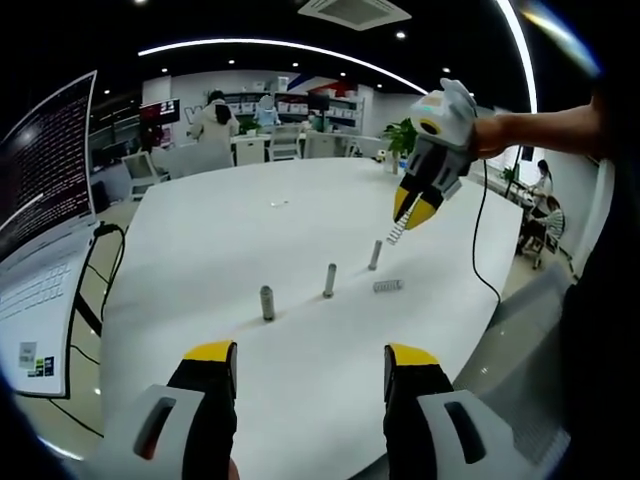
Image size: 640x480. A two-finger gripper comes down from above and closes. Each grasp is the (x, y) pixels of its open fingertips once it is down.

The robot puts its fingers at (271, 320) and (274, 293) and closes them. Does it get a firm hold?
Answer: Yes

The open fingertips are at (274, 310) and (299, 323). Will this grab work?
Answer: No

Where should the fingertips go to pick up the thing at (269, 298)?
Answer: [[256, 299], [280, 311]]

